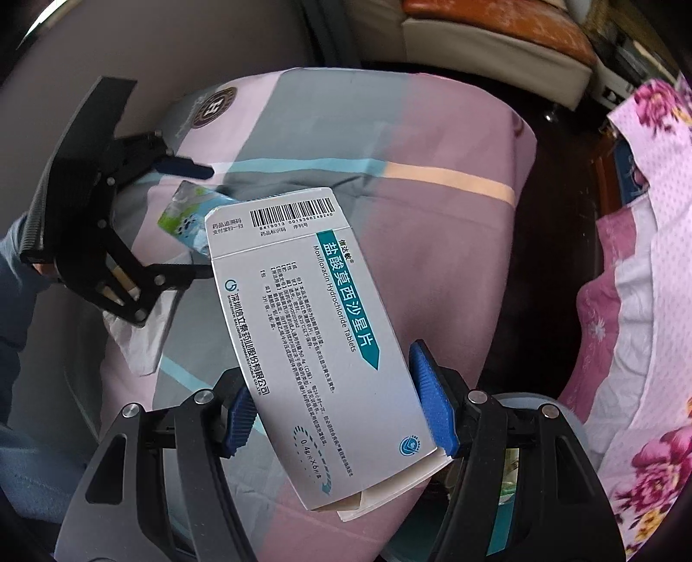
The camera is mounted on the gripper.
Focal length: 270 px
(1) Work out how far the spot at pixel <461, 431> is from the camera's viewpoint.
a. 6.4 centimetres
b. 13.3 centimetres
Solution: a
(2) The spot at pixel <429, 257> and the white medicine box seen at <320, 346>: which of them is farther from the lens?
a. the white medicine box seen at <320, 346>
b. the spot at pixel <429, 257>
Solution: b
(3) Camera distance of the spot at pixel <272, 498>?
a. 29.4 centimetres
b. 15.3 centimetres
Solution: b
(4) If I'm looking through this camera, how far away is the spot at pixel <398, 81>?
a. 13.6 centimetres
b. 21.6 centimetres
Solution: b
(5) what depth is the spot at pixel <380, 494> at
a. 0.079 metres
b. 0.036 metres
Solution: a
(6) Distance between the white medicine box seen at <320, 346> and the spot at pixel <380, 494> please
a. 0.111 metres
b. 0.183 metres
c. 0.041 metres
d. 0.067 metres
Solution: d
